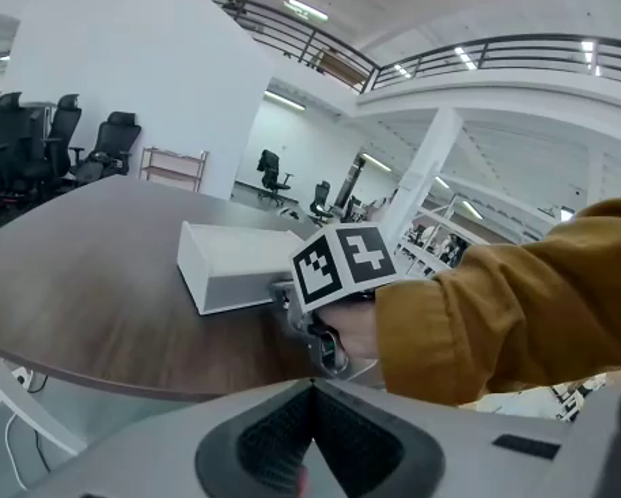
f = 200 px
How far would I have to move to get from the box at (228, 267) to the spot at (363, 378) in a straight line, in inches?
approx 10.2 inches
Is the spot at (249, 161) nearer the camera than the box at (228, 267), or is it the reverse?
The box at (228, 267) is nearer the lens.
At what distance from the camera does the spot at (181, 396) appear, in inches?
6.2 inches, roughly.
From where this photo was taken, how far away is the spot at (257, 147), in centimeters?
About 490.1 centimeters.
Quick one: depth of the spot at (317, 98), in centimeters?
379.8 centimeters.
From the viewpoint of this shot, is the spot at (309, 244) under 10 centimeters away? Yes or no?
No
